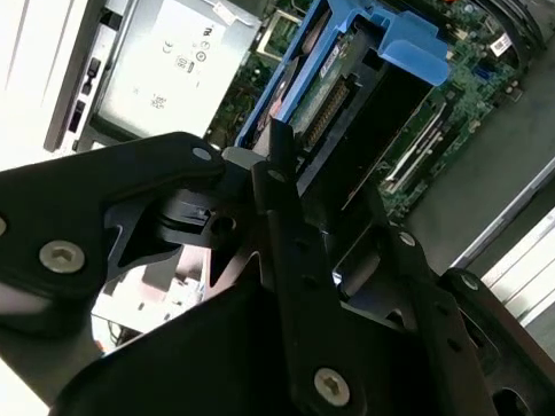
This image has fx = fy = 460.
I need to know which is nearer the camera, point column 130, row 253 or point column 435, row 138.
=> point column 130, row 253
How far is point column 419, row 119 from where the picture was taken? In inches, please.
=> 16.3
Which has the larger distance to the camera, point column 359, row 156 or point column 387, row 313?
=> point column 359, row 156
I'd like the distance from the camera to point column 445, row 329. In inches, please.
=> 3.5
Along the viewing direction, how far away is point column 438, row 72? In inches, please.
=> 4.5
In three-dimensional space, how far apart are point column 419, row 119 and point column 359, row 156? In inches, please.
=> 12.2
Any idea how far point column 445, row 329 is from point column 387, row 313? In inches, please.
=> 0.7
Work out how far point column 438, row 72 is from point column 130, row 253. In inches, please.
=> 3.4
